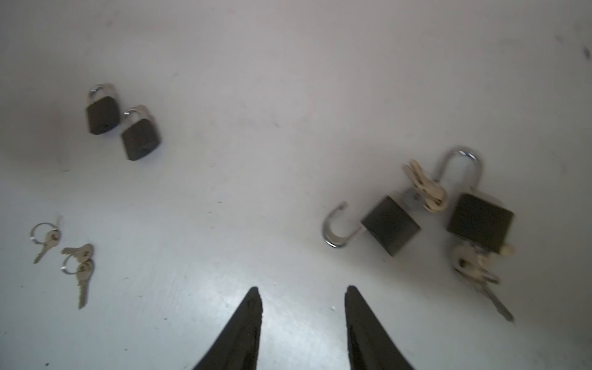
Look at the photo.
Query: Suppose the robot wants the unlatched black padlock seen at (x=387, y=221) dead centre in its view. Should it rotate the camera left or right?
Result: right
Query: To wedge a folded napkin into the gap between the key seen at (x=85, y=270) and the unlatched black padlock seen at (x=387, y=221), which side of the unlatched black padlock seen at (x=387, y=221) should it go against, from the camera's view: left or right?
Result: left
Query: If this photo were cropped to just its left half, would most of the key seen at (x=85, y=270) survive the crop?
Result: yes
